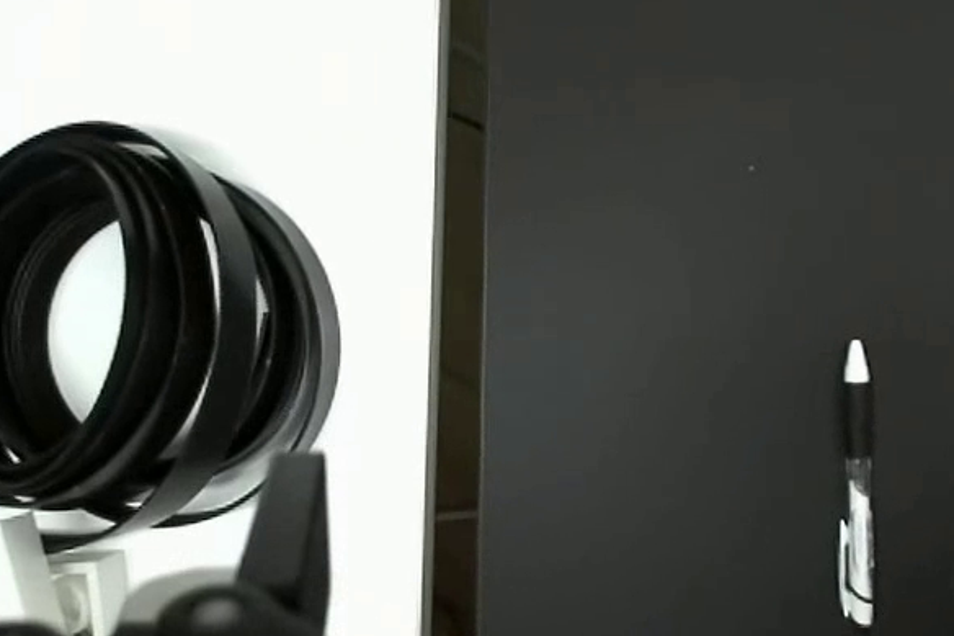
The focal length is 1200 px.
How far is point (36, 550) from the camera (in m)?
0.648
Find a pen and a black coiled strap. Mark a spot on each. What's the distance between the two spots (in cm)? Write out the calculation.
Pen: pixel (858, 391), depth ≈ 54.5 cm
Black coiled strap: pixel (219, 383), depth ≈ 59.2 cm
Difference across the image ≈ 29.9 cm
Depth difference = 59.2 − 54.5 = 4.7 cm
Straight-line distance = √(difference across the image² + depth difference²) = √(29.9² + 4.7²) = 30.3 cm
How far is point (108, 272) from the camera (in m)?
0.675
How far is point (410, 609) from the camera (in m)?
0.648
